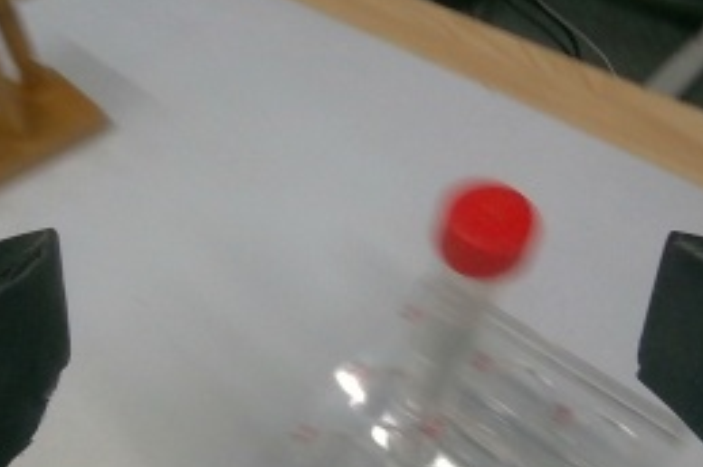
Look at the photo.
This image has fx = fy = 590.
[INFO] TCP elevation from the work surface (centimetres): 13.4
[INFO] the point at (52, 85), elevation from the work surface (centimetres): 1.6
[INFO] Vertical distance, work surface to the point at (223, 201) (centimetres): 0.0
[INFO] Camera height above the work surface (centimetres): 22.3
